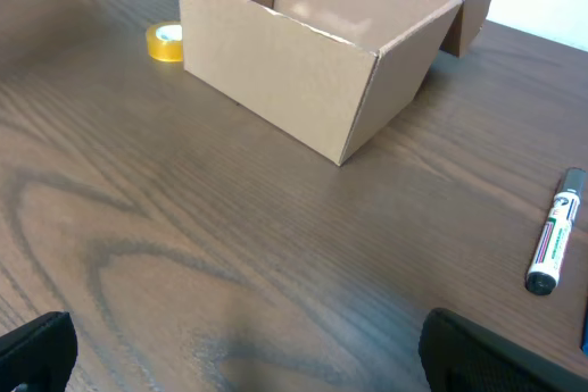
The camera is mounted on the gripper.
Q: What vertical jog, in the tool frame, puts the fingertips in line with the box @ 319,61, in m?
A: 0.054 m up.
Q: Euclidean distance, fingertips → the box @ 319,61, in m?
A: 0.219 m.
